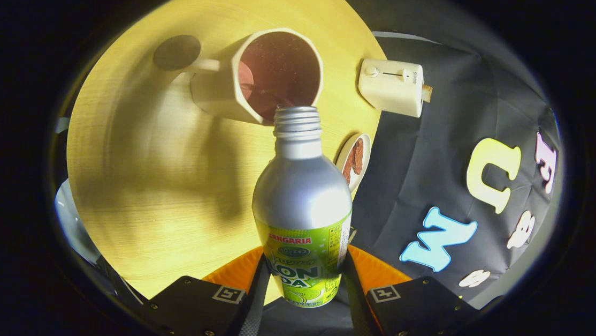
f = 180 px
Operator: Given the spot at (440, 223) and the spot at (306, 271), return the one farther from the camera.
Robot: spot at (440, 223)
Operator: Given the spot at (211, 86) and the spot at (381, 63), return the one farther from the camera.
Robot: spot at (381, 63)
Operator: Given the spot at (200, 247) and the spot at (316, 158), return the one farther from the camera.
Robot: spot at (200, 247)
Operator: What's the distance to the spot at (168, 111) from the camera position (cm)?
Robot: 14.8
